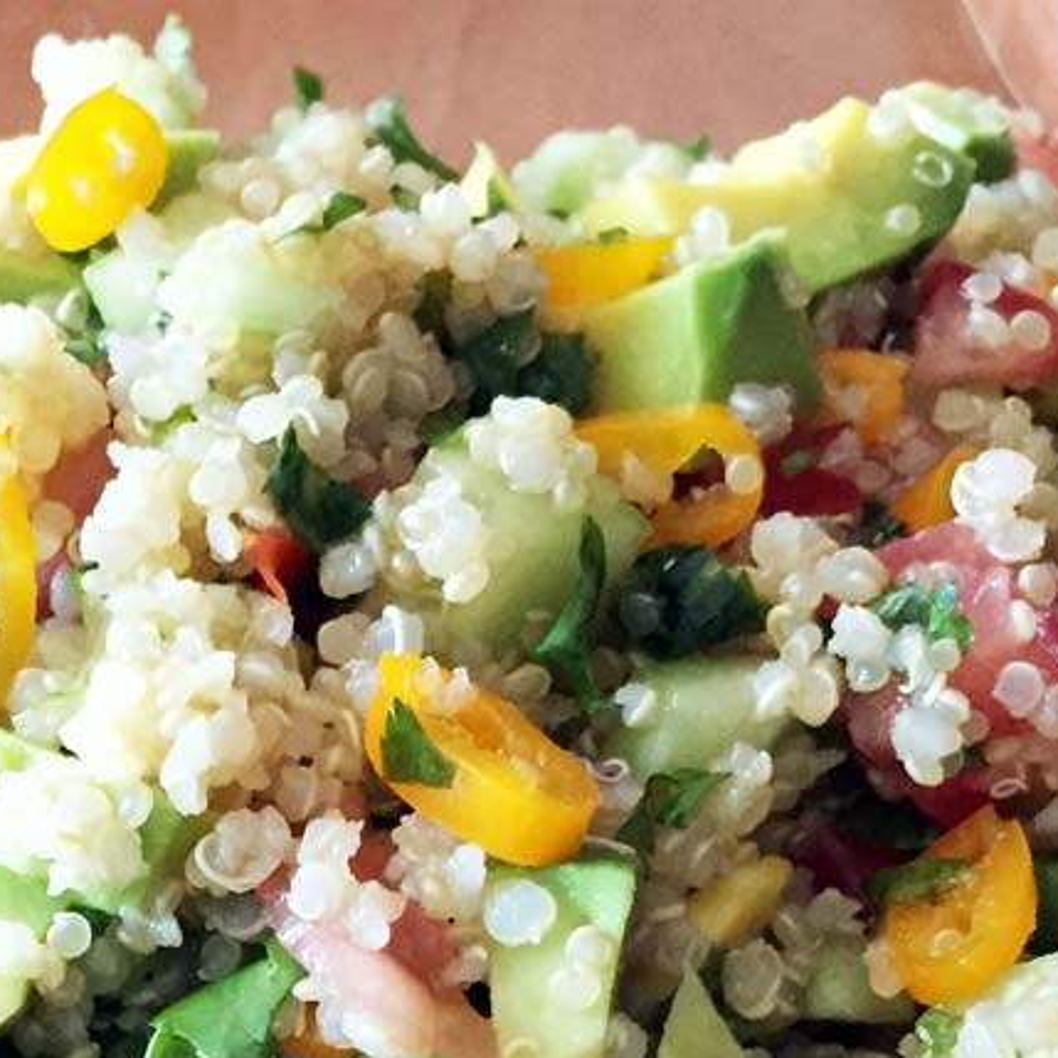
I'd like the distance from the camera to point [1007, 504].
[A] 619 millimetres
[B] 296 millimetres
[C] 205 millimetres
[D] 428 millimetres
C
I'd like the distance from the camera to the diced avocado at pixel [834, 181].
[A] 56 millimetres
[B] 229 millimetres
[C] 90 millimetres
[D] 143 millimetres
B
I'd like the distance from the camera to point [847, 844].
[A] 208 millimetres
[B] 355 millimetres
A
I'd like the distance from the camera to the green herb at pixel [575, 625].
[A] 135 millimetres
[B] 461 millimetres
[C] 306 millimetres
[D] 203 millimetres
D
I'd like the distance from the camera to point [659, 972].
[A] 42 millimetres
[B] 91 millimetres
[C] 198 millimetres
C
